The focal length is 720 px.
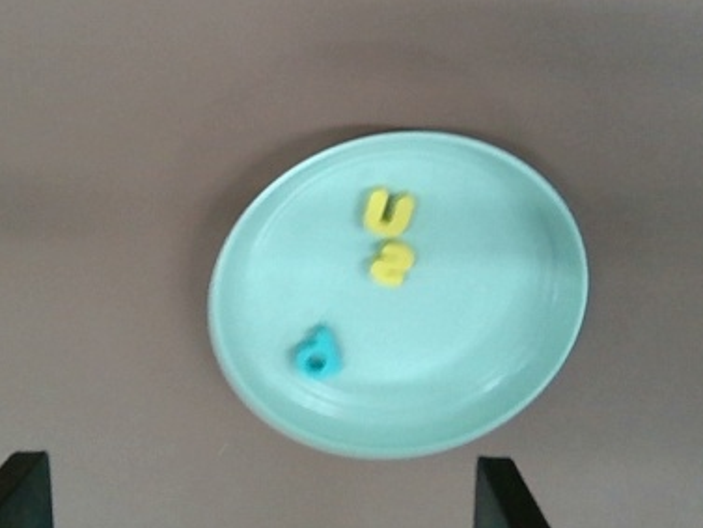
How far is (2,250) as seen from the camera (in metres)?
0.38

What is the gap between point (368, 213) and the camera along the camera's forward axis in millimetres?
375

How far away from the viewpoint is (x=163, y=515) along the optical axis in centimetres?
48.1

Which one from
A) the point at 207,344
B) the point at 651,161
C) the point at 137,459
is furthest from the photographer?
the point at 137,459

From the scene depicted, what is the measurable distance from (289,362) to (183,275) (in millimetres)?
80

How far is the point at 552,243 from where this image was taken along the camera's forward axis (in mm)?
387

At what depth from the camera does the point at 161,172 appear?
36.7cm

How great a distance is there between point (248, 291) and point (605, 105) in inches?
8.27

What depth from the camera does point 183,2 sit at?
0.33 meters

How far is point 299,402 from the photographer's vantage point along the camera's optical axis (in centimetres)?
42.8

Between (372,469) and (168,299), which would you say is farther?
(372,469)

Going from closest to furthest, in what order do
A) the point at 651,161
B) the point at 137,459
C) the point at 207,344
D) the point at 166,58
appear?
1. the point at 166,58
2. the point at 651,161
3. the point at 207,344
4. the point at 137,459

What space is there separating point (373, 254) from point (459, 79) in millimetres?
103

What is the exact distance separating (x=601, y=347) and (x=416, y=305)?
0.391ft

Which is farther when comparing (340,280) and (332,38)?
(340,280)

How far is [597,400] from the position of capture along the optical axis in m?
0.46

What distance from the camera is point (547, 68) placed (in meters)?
0.36

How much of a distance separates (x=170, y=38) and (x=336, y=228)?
0.420 feet

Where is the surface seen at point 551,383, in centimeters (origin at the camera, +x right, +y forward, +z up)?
(12.1, 45.2, -7.2)

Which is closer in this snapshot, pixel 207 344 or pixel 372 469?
pixel 207 344

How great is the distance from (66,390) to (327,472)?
0.560 feet

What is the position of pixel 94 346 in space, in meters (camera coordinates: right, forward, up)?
(-0.149, 0.414, -0.047)

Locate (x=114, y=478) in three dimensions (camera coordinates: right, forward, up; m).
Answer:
(-0.151, 0.463, -0.136)
